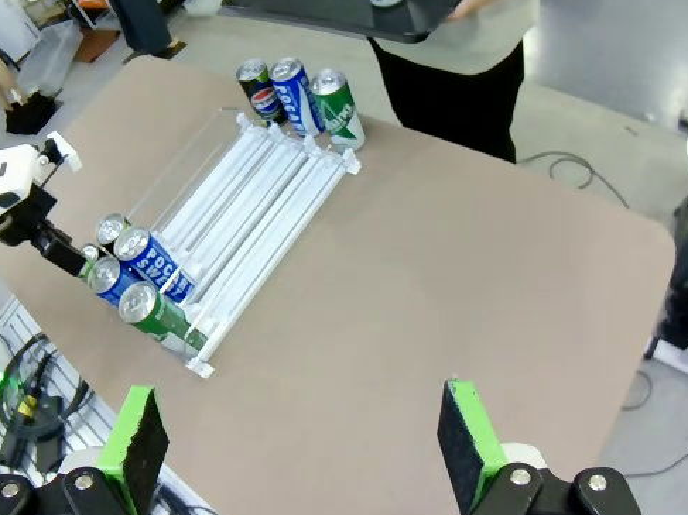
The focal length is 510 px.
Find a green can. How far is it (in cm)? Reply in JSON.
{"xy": [144, 308], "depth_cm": 56.1}
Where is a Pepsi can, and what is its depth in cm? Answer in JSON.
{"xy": [288, 75], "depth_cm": 71.8}
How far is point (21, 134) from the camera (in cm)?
287.7
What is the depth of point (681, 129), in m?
1.576
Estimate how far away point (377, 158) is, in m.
0.753
